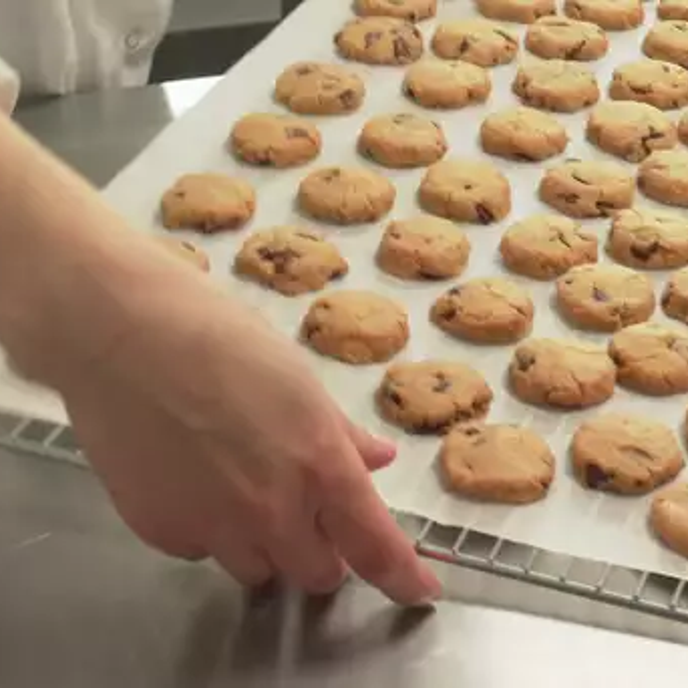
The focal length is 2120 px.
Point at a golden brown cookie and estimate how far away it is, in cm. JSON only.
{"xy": [495, 463], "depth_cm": 87.4}
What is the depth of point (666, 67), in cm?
115.8
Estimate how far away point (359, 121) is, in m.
1.126
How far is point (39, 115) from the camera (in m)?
1.114
